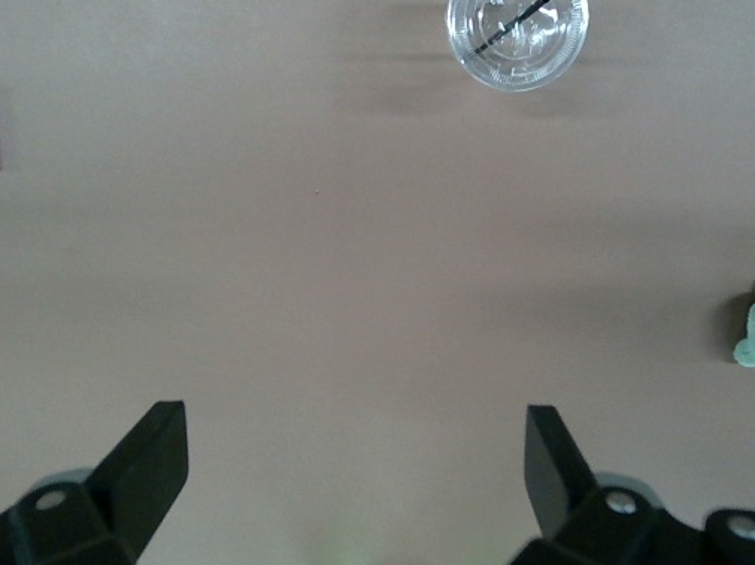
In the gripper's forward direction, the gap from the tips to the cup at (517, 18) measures 10.3in.
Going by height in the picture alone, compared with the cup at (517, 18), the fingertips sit lower.
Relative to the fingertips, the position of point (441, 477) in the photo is lower.
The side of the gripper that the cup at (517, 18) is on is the right.
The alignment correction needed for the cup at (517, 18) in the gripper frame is 3.7in to the right and 6.5in up.
